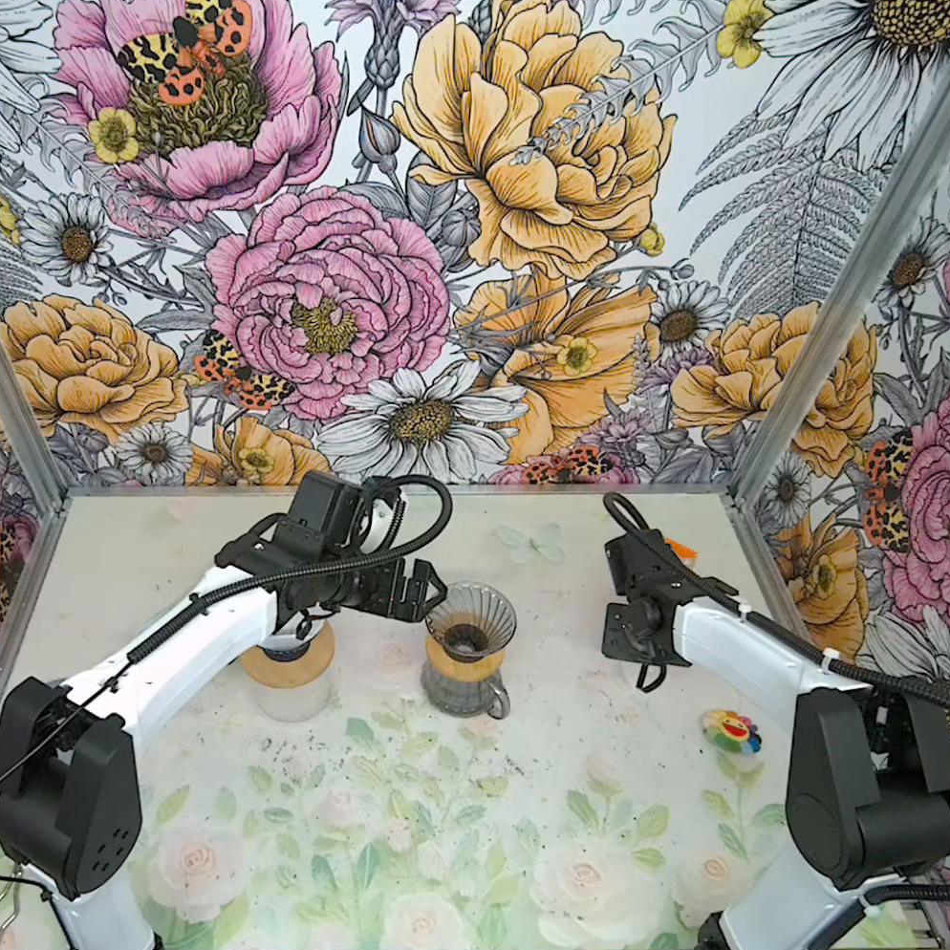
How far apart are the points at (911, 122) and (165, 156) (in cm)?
87.6
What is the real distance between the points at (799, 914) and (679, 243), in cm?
79.8
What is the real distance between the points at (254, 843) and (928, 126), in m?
1.138
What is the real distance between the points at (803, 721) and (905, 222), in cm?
75.3
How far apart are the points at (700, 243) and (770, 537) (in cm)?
51.8
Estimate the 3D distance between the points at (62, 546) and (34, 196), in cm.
51.1
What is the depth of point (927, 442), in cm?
88.0
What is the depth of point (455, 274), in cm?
98.7
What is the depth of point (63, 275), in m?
0.980
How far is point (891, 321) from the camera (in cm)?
93.5
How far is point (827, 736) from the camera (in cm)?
48.3
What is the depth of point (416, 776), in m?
0.916
